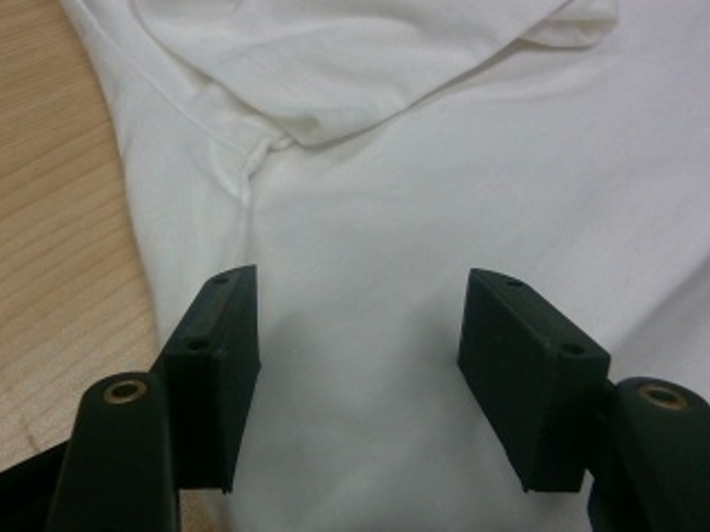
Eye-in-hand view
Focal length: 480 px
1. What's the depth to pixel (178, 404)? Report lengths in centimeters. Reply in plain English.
Approximately 6.7 centimetres.
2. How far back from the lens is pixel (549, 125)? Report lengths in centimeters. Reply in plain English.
Depth: 15.9 centimetres.
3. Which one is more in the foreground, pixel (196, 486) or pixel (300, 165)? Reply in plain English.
Pixel (196, 486) is closest.
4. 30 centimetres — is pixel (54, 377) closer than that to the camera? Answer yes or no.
Yes.
